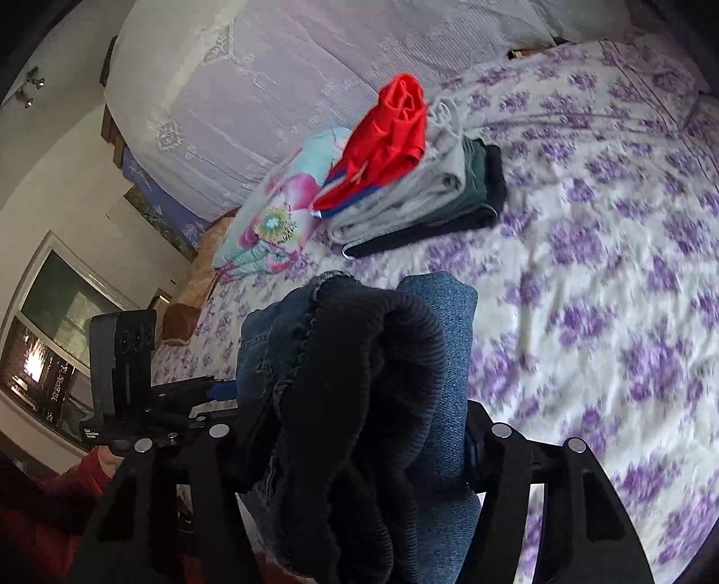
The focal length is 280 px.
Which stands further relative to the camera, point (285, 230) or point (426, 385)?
point (285, 230)

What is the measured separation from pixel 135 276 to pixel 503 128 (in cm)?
199.5

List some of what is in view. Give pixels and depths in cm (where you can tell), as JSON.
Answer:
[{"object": "bed", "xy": [607, 269]}, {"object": "floral pillow", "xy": [279, 202], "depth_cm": 56.1}, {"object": "pillows", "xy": [269, 90], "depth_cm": 58.6}, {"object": "window", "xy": [58, 324]}, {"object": "dark ribbed waistband", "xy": [360, 359], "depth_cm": 7.2}]

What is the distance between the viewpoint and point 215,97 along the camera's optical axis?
0.609 meters

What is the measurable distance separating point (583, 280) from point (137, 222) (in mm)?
2107

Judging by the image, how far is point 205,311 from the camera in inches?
30.63

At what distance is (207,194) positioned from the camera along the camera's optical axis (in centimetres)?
101.2

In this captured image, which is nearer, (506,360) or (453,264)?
(506,360)

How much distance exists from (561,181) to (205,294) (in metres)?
0.986

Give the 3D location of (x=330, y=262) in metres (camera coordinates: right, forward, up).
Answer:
(-0.056, 0.501, 0.079)

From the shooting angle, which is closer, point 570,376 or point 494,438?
point 494,438

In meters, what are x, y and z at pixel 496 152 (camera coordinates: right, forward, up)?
(0.226, 0.367, 0.255)

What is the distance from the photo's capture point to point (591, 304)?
187 mm

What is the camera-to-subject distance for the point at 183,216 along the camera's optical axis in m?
1.322

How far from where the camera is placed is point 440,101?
29.8 cm

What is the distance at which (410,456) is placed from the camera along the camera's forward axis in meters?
0.076

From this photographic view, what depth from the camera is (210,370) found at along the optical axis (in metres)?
0.564

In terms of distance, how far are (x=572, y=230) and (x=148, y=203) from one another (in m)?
2.032
